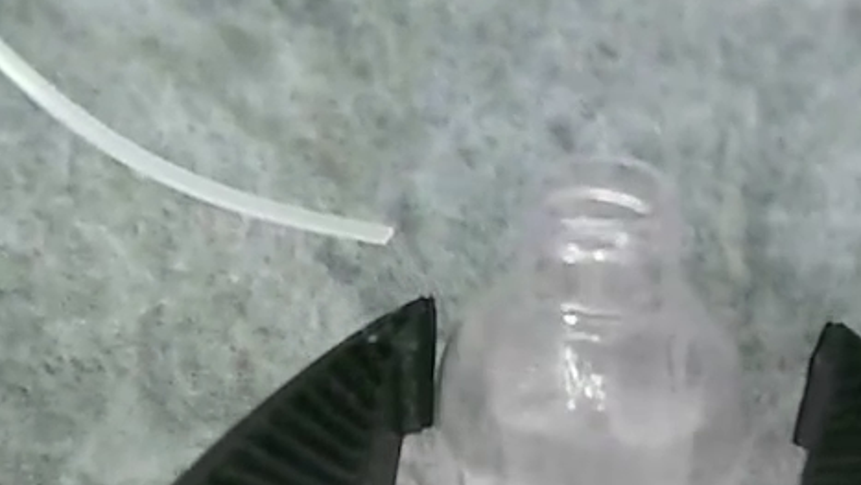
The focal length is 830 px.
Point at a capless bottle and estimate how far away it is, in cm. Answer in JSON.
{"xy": [590, 380], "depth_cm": 12.0}
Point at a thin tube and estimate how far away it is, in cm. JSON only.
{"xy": [188, 179], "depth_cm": 13.5}
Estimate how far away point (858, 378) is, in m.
0.112
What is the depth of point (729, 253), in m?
0.121
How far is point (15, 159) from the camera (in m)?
0.140
